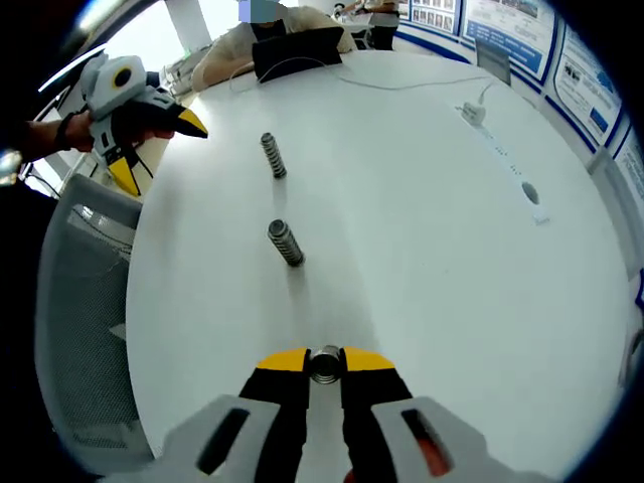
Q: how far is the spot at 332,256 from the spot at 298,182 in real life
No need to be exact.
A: 4 inches
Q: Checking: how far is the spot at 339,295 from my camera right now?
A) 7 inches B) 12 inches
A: A
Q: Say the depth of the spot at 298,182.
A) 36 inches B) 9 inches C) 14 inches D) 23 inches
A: B
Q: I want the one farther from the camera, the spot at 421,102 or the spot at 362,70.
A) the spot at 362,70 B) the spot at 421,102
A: A
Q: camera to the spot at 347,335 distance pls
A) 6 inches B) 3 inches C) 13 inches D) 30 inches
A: A
